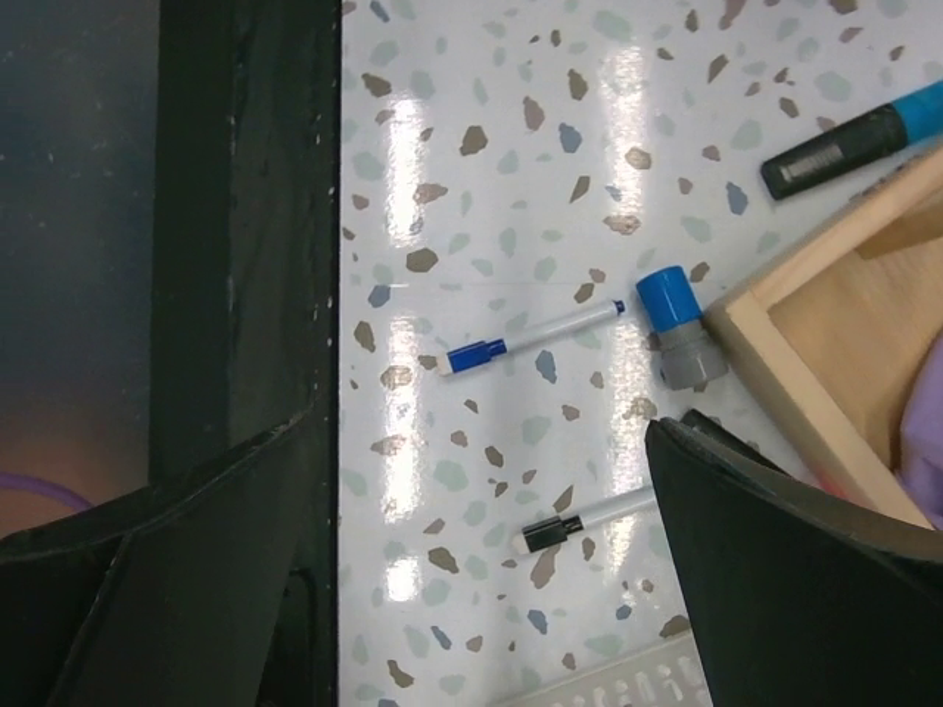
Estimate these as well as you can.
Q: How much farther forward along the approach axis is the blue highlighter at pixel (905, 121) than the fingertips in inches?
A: approx. 8.6 inches
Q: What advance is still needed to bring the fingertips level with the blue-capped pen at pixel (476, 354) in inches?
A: approx. 5.3 inches
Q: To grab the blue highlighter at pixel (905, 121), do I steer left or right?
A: right
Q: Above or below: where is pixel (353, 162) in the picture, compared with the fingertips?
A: above
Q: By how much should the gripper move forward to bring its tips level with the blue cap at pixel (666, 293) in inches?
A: approx. 5.7 inches
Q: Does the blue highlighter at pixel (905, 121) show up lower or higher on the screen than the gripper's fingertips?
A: higher
